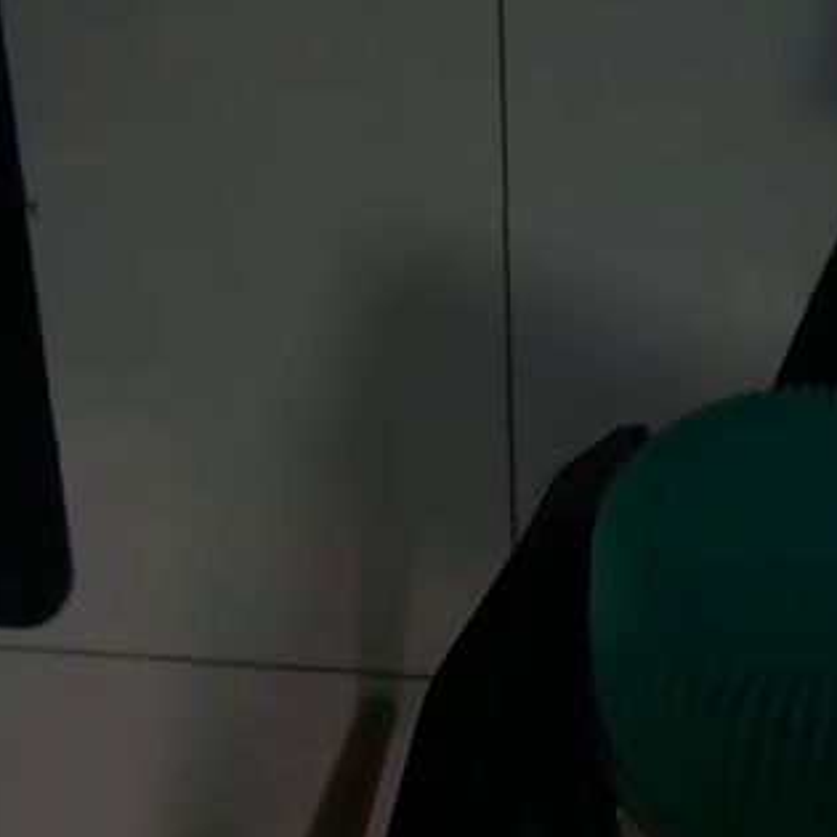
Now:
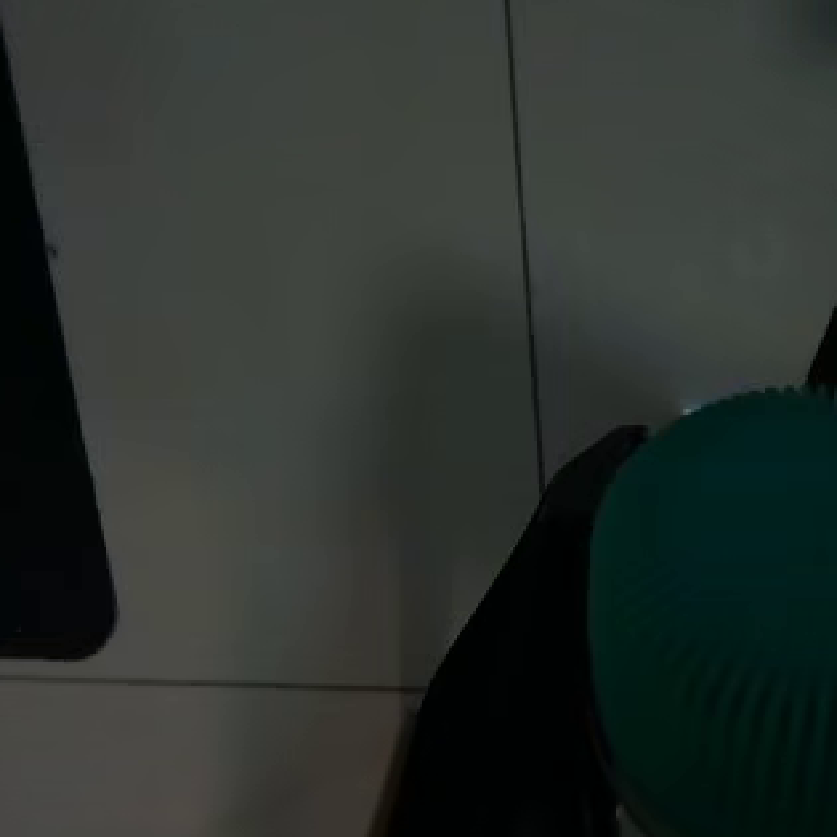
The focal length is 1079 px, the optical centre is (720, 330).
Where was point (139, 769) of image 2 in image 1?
[86, 747]
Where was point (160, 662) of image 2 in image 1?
[114, 636]
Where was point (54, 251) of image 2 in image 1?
[34, 206]
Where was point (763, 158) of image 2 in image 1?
[747, 139]
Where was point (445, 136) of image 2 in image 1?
[431, 105]
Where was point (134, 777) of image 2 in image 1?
[79, 755]
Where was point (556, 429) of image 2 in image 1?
[528, 407]
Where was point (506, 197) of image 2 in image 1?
[489, 169]
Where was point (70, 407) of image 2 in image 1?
[39, 367]
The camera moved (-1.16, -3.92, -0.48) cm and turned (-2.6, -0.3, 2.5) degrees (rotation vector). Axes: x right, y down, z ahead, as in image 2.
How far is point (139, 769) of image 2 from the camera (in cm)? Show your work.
Match in image 1: (86, 747)
Lens distortion: too large to triangulate
Depth ≈ 79.9 cm
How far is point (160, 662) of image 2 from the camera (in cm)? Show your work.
Match in image 1: (114, 636)
Lens distortion: too large to triangulate
Depth ≈ 77.7 cm
